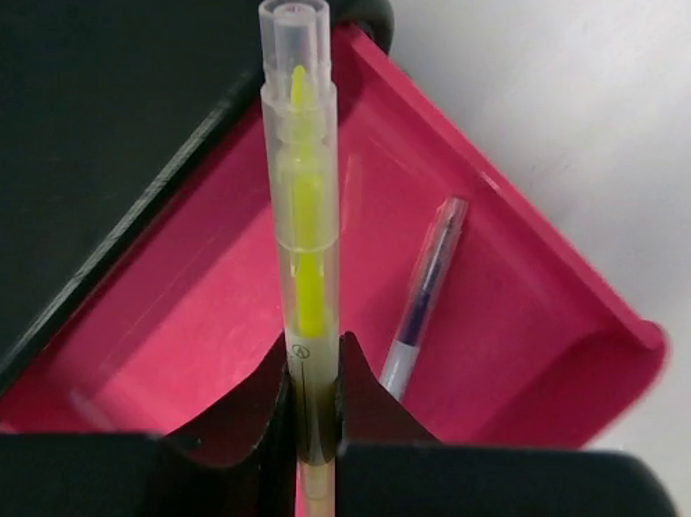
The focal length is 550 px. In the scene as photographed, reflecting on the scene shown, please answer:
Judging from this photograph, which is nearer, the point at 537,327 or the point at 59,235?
the point at 59,235

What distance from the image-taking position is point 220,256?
194mm

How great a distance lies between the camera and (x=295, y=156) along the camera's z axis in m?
0.08

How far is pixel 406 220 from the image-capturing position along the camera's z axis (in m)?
0.19

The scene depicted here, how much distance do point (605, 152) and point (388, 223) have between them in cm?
16.6

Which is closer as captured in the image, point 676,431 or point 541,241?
point 541,241

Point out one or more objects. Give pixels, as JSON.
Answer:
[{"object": "clear-bodied yellow highlighter", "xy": [302, 175]}, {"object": "blue-and-clear pen", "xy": [423, 303]}]

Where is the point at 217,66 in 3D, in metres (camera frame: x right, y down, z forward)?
(-0.033, -0.050, 0.143)

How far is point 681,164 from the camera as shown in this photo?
28.1 cm

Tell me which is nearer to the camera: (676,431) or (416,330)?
(416,330)

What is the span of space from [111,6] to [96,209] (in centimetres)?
5.6

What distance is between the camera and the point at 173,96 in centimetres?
14.5

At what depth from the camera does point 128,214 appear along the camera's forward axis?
0.479ft

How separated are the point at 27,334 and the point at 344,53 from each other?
0.12 meters

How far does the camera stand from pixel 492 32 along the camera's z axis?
30.6 cm

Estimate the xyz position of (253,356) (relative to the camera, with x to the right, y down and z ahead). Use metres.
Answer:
(-0.033, 0.036, 0.198)

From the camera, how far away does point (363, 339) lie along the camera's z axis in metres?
0.19

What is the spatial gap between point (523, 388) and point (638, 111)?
182 mm
